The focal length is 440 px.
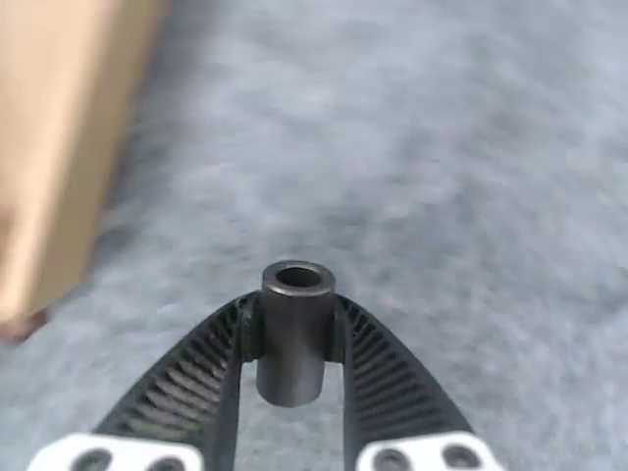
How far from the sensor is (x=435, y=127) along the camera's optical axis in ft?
0.49

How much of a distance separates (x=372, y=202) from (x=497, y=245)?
4.7 cm

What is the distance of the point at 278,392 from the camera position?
0.394ft

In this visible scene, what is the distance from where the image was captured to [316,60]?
140 mm

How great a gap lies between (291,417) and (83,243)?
9.2 cm

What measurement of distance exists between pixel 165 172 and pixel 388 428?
104 mm

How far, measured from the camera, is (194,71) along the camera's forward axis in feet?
0.45

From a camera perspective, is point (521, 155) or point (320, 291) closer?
point (320, 291)

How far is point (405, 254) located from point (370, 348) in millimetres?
54

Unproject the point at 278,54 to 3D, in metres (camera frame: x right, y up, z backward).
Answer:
(-0.010, 0.055, -0.139)

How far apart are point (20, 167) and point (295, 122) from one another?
92 mm

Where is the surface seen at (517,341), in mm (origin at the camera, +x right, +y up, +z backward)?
(73, -39, -157)

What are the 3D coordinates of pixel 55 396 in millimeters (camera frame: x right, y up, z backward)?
(-88, -57, -154)

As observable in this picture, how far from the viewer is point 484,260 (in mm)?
154

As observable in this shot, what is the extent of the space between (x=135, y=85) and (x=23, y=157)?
0.149ft

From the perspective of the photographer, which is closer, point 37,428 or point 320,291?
point 320,291

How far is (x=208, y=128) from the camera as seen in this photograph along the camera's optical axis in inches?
5.59

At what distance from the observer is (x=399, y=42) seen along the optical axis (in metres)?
0.14

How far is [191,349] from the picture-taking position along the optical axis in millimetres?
101

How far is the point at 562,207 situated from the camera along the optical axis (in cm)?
15.6
